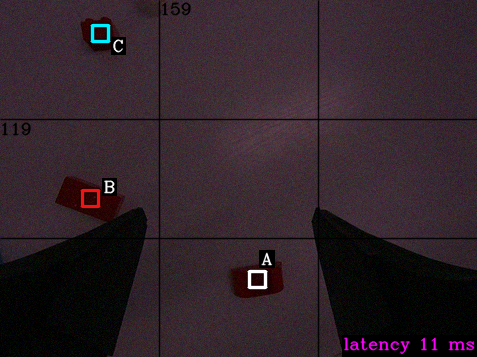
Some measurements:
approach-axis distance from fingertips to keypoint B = 11 centimetres
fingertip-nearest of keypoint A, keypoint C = keypoint A
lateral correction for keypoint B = 16 centimetres left
